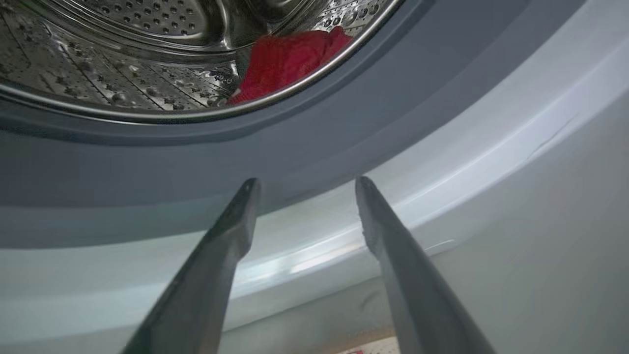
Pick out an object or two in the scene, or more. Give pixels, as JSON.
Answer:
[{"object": "perforated steel drum", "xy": [123, 73]}]

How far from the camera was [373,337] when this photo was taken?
0.251m

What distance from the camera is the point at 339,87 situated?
182mm

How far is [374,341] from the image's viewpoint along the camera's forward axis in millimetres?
251
